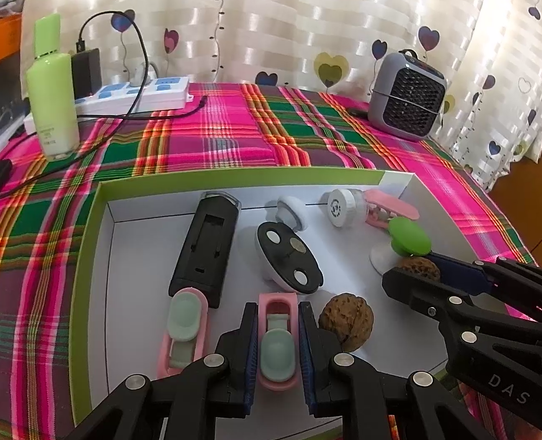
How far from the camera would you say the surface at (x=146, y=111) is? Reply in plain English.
From the lens, the surface at (x=146, y=111) is about 28.2 cm away.

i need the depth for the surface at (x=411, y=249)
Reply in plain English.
The distance from the camera to the surface at (x=411, y=249) is 13.9 cm.

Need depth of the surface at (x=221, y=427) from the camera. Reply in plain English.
The surface at (x=221, y=427) appears at a camera distance of 8.5 cm.

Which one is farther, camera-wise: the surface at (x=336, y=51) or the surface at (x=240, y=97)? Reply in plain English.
Comparing how far the surface at (x=336, y=51) and the surface at (x=240, y=97) are from the camera, the farther is the surface at (x=336, y=51).

